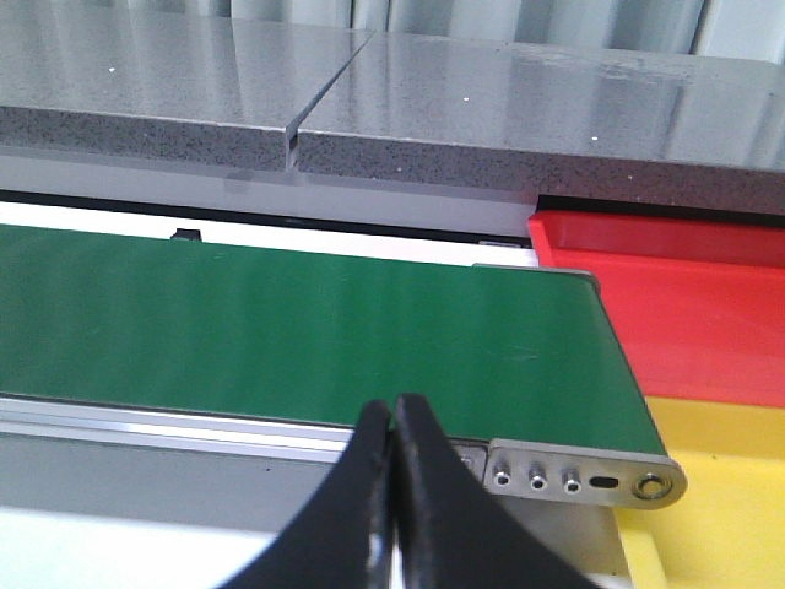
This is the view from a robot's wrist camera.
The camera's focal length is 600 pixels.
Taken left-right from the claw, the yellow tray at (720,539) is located 15.7 cm right.
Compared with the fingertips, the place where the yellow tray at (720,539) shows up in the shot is lower.
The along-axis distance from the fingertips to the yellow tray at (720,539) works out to 13.7 cm.
